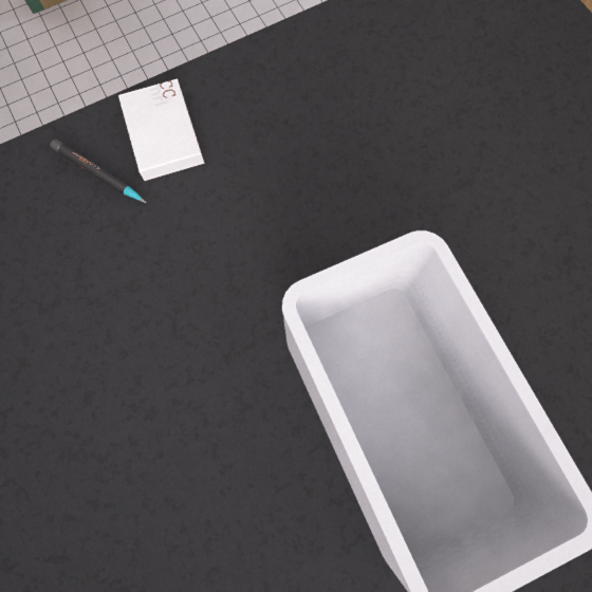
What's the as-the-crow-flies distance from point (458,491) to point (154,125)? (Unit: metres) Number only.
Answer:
0.316
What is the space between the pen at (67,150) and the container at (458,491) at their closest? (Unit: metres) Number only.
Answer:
0.137
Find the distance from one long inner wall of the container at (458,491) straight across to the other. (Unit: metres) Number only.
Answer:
0.078
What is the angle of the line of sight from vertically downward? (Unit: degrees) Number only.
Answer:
17
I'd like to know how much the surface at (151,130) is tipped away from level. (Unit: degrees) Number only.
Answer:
0
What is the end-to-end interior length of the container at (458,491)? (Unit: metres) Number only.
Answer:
0.149
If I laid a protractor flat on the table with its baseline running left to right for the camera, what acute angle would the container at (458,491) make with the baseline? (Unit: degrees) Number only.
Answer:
66
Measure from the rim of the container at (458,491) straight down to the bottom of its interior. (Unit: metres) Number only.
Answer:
0.078
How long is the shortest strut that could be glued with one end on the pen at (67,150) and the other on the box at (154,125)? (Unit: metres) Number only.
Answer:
0.011
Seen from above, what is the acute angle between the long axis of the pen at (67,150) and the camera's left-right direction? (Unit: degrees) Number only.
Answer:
34
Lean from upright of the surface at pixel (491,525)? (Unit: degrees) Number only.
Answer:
1
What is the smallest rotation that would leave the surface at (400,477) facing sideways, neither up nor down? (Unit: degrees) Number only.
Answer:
90
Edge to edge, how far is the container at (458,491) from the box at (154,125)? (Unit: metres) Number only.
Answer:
0.138
